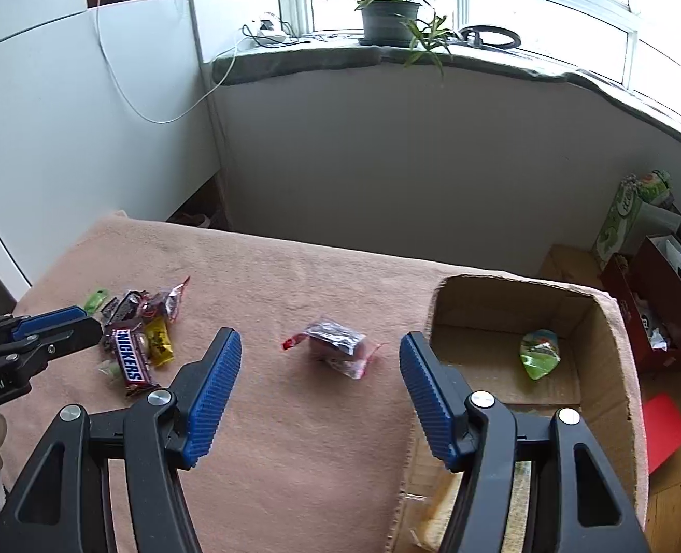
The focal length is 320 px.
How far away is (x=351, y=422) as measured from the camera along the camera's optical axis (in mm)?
232

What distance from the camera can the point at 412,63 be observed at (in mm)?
534

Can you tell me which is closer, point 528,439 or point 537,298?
point 528,439

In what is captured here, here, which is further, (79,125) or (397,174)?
(397,174)

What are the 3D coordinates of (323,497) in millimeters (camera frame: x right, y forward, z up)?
(-9, 188, -158)

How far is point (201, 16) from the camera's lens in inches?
21.28

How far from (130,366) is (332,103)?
64.1 cm

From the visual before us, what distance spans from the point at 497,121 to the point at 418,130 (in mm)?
182

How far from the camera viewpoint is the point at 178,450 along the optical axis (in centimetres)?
6.0

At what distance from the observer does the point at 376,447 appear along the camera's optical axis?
216 mm

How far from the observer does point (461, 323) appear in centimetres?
28.1

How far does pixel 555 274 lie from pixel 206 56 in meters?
1.069

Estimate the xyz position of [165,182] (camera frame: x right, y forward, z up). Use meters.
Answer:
(-0.401, 0.634, 0.213)

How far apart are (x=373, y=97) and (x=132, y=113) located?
509 mm

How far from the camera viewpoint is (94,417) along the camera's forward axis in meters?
0.062

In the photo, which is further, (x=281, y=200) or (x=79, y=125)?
(x=281, y=200)

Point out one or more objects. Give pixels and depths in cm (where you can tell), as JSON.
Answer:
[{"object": "red box", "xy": [662, 309]}, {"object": "cardboard box", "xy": [619, 340]}, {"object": "potted plant", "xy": [390, 14], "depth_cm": 50.9}, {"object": "pink-covered table", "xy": [289, 444], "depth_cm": 21.9}, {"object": "green carton", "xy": [627, 217]}, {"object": "green packet", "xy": [540, 353], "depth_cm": 23.0}]

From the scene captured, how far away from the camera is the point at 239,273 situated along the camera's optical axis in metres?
0.350
